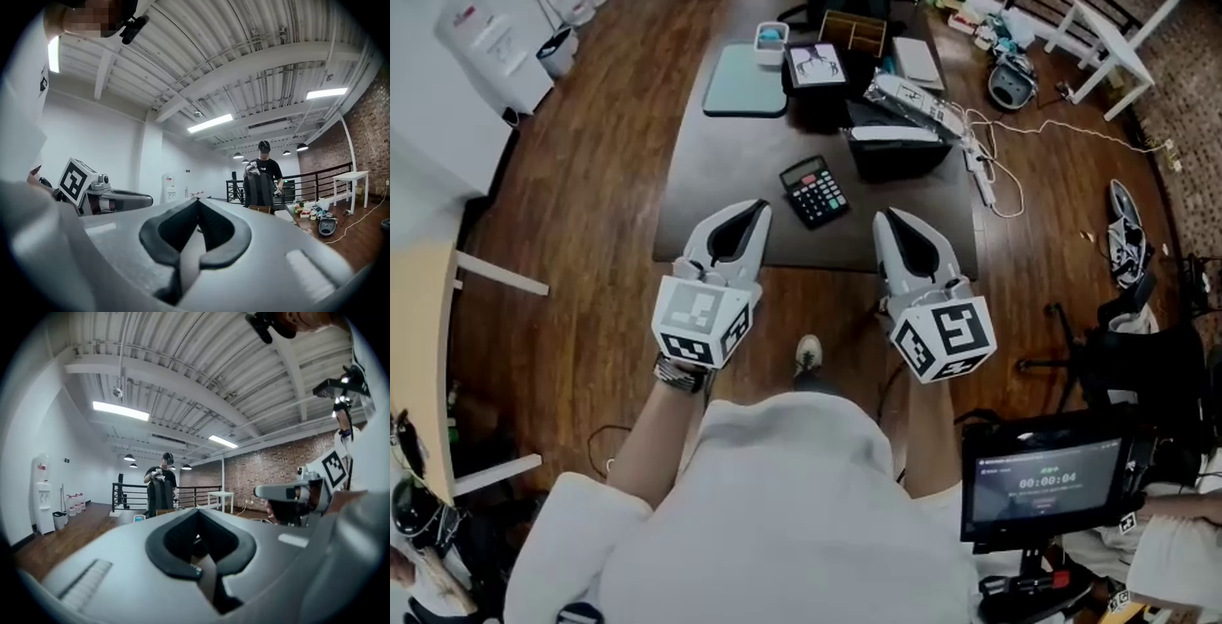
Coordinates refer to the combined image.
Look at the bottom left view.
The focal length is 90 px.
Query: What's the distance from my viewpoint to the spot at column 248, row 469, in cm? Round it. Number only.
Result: 351
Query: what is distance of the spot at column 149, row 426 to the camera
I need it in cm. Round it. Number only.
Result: 271
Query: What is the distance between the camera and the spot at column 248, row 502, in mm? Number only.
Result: 3263
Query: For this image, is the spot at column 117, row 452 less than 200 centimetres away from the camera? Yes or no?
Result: no
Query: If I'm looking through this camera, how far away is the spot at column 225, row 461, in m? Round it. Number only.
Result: 4.62
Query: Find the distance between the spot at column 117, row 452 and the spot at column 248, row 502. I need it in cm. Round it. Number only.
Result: 742
